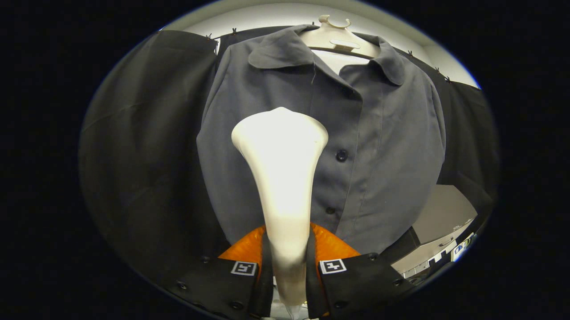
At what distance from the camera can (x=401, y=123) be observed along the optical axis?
165 mm

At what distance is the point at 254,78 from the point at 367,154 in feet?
0.650

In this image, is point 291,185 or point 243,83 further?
point 243,83

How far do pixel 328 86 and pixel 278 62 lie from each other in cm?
7.6

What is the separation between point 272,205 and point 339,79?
0.175 meters

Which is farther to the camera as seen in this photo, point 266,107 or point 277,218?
point 266,107

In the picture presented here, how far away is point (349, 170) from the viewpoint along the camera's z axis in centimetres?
18.5

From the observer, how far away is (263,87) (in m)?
0.164

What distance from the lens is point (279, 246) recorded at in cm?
9.7

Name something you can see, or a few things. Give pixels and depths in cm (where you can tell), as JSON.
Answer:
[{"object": "grey shirt", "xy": [356, 155], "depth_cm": 18.0}, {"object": "grey cabinet", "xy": [445, 218]}, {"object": "white garment steamer", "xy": [280, 178], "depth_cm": 11.2}, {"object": "pale hanger", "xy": [336, 40]}]

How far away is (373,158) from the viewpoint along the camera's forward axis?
0.588ft

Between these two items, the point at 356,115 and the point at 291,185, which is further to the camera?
the point at 356,115

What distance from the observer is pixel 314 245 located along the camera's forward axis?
0.304ft

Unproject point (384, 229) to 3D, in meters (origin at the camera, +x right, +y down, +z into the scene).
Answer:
(0.197, 0.159, 0.214)

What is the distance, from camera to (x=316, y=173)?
0.640 ft

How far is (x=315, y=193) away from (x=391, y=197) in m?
0.144

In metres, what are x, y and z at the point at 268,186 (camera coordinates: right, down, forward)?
(-0.016, 0.022, 0.112)

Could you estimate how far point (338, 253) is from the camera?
7.7cm
